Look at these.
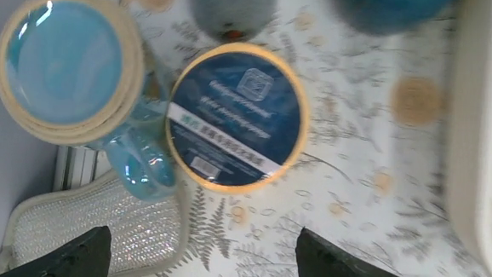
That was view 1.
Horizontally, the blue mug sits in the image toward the left.
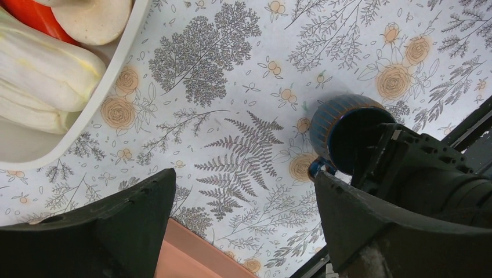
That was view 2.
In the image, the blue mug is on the right.
